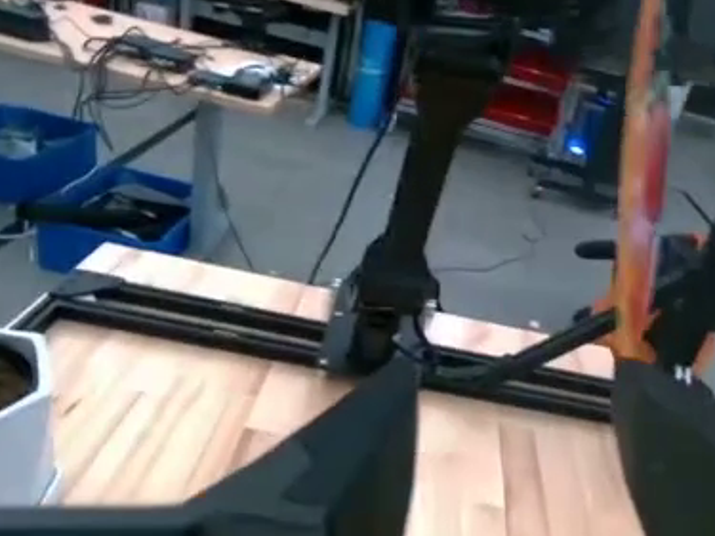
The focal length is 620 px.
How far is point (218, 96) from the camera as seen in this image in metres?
1.913

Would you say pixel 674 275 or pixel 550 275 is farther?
pixel 550 275

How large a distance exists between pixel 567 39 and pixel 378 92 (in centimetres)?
436.0

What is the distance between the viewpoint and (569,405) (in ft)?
2.465

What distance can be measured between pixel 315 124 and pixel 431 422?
3.927m

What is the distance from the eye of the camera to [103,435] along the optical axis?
63.1cm

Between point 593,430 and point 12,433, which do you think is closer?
point 12,433

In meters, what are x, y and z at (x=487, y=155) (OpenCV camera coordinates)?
(0.989, -0.857, 4.630)

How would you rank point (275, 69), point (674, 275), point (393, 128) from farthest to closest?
point (393, 128)
point (275, 69)
point (674, 275)

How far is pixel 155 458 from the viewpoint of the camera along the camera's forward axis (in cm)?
61.3

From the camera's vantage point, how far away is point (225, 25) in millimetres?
4353

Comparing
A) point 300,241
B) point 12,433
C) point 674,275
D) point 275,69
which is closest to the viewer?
point 12,433

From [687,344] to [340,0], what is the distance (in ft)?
13.349

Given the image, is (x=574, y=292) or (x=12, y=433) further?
(x=574, y=292)

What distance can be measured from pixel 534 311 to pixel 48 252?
190.5 centimetres

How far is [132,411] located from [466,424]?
1.169 ft

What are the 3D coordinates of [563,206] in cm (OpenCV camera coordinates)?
(135.6, -40.5, 392.8)

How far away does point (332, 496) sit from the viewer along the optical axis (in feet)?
0.202

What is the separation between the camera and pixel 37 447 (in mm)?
486

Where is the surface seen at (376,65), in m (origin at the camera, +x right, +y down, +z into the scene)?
(0.144, -1.403, 4.354)

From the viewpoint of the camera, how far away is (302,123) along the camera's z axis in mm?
4419

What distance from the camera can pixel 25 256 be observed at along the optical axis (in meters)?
2.455

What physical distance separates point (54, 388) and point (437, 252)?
2.479 meters
